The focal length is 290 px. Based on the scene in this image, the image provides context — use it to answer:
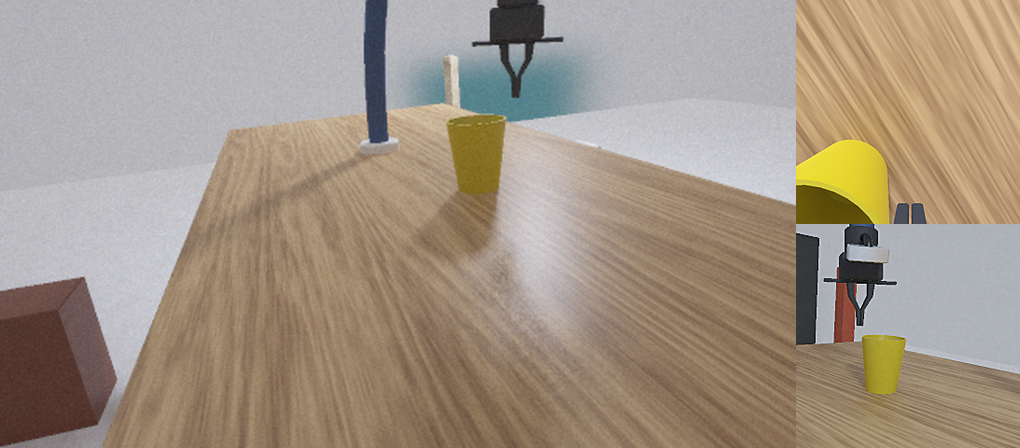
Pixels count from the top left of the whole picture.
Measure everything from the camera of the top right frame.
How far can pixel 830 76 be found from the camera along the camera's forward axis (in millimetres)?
243

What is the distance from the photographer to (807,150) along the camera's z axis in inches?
10.17

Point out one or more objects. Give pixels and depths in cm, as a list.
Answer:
- cup (815,214): 23.5 cm

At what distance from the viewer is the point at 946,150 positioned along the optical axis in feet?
0.829

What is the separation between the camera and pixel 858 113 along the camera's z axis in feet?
0.818

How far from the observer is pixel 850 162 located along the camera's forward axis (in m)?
0.190

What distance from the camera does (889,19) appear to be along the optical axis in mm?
232

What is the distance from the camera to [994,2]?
0.226 metres
